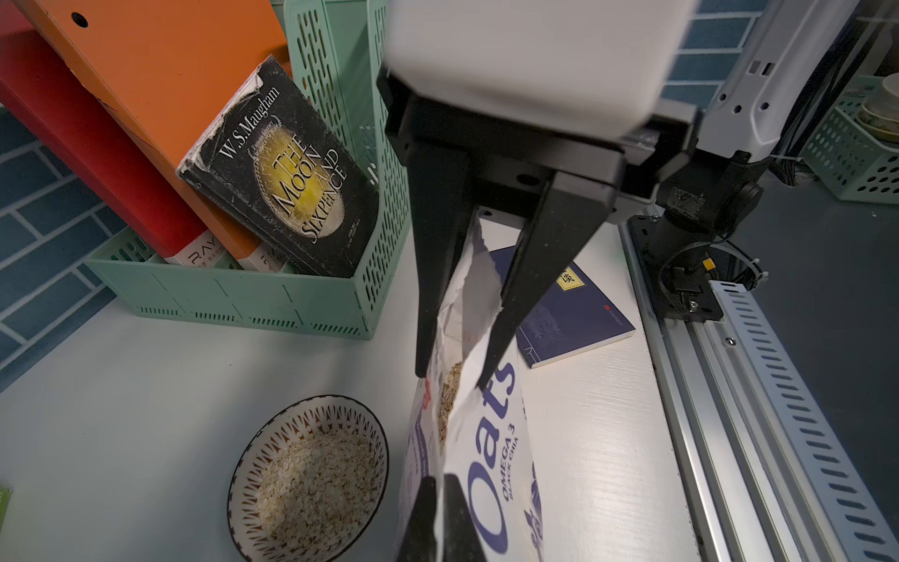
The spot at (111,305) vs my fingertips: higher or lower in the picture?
Higher
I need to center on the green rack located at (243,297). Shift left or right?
Left
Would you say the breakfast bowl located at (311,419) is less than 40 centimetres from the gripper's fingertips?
Yes
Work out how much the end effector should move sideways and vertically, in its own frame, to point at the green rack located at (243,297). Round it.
Left: 21 centimetres / down: 6 centimetres
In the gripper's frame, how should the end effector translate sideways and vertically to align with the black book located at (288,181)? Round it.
Left: 15 centimetres / up: 5 centimetres
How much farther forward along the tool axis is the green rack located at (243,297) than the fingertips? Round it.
24 centimetres
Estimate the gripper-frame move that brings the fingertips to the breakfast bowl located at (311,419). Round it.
Left: 11 centimetres / down: 11 centimetres / forward: 13 centimetres
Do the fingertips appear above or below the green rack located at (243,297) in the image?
Below
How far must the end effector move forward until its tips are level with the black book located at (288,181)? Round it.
26 centimetres
